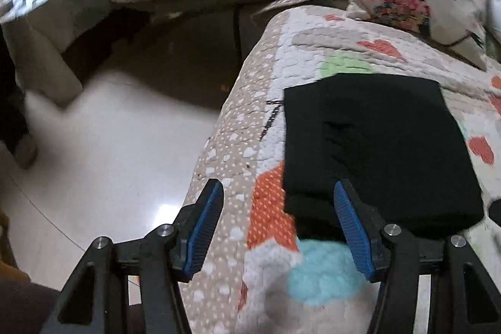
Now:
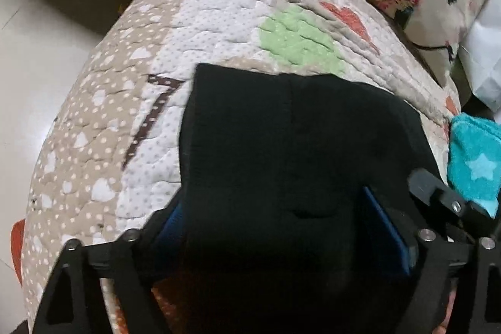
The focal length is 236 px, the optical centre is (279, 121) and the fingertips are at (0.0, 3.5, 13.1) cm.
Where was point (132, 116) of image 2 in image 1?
[262, 119]
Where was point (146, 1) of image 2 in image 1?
[251, 70]
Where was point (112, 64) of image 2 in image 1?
[244, 102]
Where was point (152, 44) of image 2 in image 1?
[263, 88]
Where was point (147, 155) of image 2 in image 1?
[272, 132]
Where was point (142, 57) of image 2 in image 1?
[261, 95]
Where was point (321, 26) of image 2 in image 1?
[359, 57]
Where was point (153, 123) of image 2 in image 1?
[273, 119]
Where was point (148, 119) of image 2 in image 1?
[271, 118]
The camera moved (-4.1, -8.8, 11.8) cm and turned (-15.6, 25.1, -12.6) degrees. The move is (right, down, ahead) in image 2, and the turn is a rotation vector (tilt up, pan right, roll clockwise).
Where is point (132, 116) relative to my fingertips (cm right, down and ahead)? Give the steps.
Same point in image 1: (262, 119)
Lens distortion: large, but it mostly cancels out here
With the camera's turn undone = (262, 119) rotated by (15.6, -25.1, 12.6) degrees = (153, 30)
Disparity in y = 30 - 116 = -86 px
Pixels from centre = 30 - 121 = -91 px
Depth = (focal length * move down - pixels from centre * move ahead) / disparity = (236 * (-8.8) - (-91) * 11.8) / (-86) = (-2076.8 - (-1073.8)) / (-86) = -1003 / (-86) = 11.7 cm
Right of the camera: about -8.5 cm
Down from the camera: about -0.3 cm
From the fingertips = (right, down, depth) - fingertips = (-8.5, -0.3, 11.7) - (0.0, 3.5, 13.1) = (-8.5, -3.8, -1.4) cm
Between the fingers? no
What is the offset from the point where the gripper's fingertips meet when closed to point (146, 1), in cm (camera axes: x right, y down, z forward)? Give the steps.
Same point in image 1: (251, 70)
Lens distortion: too large to triangulate
Depth by eye: about 16.7 cm
Right of the camera: about -12.0 cm
Down from the camera: about -10.8 cm
From the fingertips = (right, down, depth) - fingertips = (-12.0, -10.8, 16.7) - (0.0, 3.5, 13.1) = (-12.0, -14.3, 3.6) cm
Between the fingers? no
